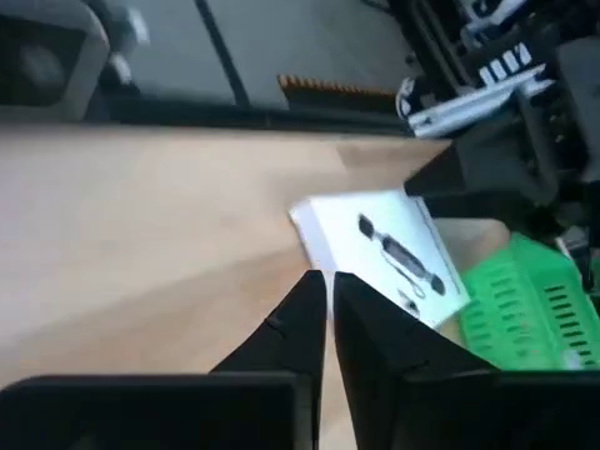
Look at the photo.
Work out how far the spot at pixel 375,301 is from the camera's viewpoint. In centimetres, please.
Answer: That's 8.4 centimetres.
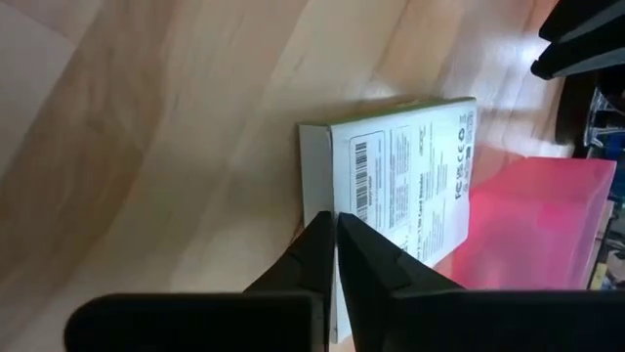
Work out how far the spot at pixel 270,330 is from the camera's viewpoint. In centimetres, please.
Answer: That's 3.7 centimetres.
